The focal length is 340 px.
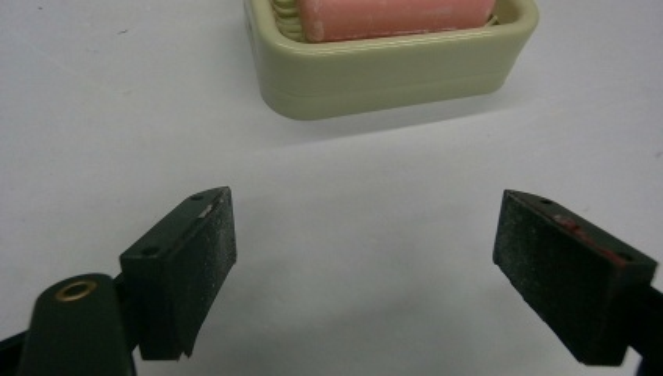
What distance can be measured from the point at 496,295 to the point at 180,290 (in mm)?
102

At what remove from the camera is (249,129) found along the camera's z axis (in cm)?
14.2

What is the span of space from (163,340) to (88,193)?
3.29 inches

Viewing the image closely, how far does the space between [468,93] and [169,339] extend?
15.4 centimetres

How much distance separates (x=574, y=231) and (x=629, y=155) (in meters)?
0.120

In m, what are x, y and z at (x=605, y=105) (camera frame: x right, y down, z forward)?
(0.137, -0.041, 0.168)

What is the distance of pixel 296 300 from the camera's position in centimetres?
11.1

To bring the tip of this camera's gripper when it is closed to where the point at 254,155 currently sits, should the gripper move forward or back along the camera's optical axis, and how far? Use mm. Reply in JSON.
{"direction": "forward", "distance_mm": 23}

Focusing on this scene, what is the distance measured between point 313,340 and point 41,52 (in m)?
0.173

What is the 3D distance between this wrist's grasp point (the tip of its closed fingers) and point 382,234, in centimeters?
1.7

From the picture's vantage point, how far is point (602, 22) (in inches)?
8.01

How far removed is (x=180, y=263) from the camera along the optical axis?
68 mm

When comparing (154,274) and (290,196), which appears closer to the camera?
(154,274)

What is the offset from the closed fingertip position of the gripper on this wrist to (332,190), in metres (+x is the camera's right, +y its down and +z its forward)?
(-0.009, -0.007, 0.018)

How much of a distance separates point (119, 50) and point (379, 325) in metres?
0.165

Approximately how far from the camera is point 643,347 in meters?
0.062

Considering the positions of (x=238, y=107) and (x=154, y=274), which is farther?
(x=238, y=107)

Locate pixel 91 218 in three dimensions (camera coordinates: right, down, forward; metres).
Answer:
(-0.084, 0.011, 0.118)

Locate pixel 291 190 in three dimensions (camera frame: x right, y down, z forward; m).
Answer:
(-0.015, 0.001, 0.130)

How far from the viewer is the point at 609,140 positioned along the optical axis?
0.516 ft

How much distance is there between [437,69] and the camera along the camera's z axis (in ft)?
0.467

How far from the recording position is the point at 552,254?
7.6cm

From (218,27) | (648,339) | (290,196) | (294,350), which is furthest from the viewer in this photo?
(218,27)

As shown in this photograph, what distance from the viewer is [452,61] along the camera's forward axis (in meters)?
0.141

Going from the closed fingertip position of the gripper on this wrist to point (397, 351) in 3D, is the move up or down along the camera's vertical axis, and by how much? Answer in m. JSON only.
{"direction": "down", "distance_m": 0.044}

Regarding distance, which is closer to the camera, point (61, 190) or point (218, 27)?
point (61, 190)

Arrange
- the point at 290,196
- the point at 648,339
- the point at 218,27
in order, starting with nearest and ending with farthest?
the point at 648,339, the point at 290,196, the point at 218,27
